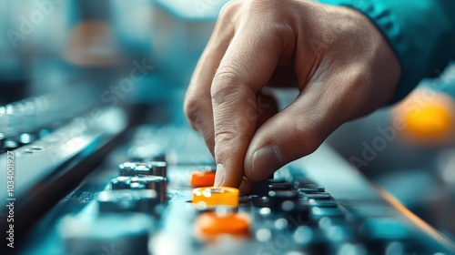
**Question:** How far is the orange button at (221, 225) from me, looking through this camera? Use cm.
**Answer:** 34.6

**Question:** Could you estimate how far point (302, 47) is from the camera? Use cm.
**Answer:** 48.8

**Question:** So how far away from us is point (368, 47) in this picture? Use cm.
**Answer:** 50.5

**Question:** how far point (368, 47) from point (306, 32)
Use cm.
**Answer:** 4.0

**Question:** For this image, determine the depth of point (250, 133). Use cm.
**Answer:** 45.3

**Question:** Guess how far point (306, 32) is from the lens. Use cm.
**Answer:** 48.8

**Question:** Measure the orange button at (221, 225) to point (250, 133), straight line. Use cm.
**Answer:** 11.3

